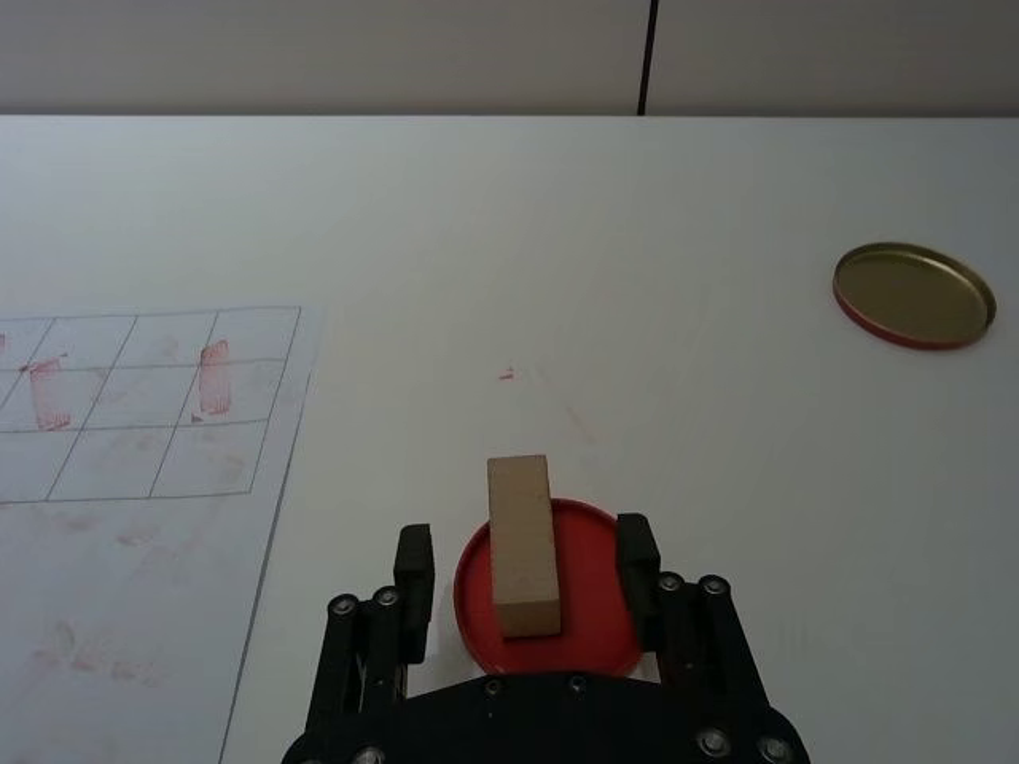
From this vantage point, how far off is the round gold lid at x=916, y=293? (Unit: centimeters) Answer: Roughly 28.8 cm
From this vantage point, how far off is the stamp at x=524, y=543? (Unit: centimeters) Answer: Roughly 17.6 cm
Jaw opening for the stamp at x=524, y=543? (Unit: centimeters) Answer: Roughly 1.8 cm
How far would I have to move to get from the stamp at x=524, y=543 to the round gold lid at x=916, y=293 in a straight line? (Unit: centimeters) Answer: Roughly 23.2 cm
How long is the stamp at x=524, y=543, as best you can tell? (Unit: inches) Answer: Roughly 2.1 in
